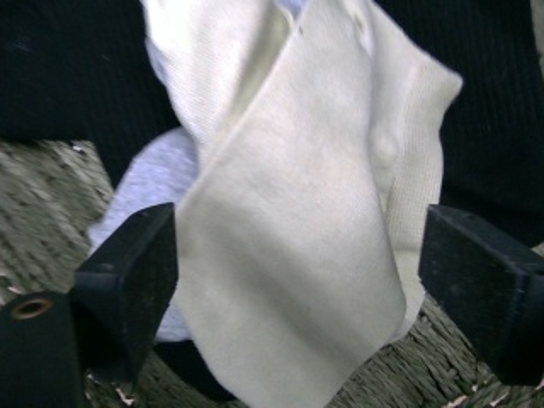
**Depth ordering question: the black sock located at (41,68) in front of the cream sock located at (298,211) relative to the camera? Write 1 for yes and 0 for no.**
0

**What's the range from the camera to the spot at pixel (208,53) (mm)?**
Approximately 96 mm.

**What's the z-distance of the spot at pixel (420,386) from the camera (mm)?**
Close to 161 mm.

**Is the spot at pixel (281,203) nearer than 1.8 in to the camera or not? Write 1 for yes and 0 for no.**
0

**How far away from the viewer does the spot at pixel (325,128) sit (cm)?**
10.8 cm or so.

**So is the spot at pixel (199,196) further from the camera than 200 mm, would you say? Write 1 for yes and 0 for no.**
0

